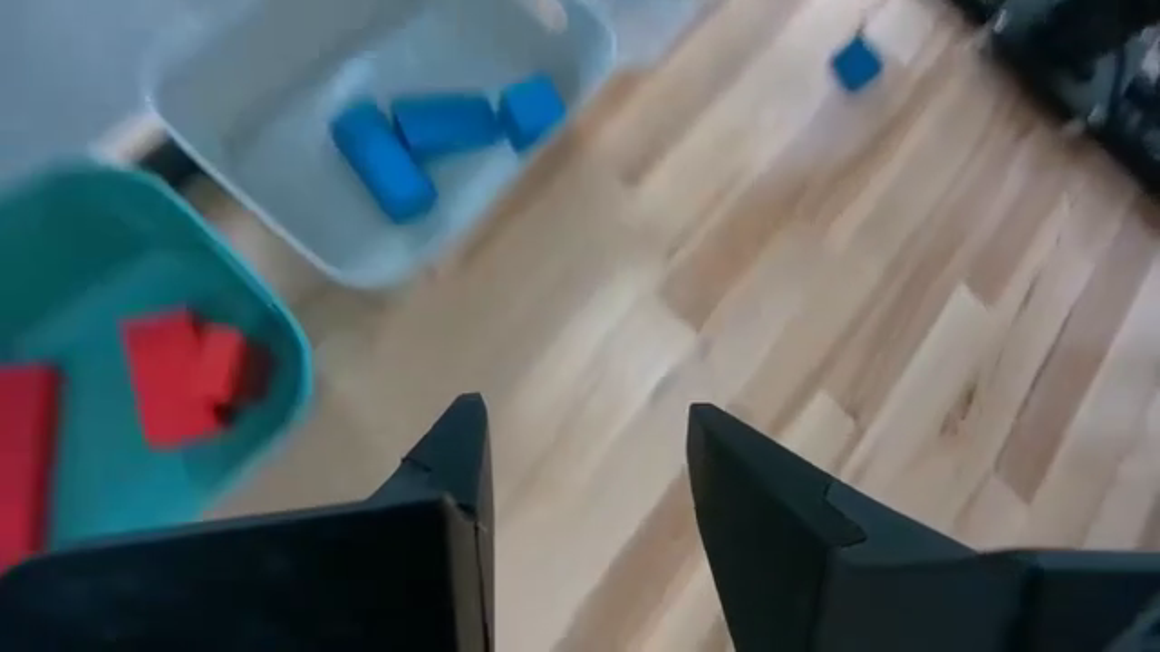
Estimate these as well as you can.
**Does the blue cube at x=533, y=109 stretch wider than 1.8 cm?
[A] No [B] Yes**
[B] Yes

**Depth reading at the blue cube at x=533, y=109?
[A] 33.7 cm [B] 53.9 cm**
[A] 33.7 cm

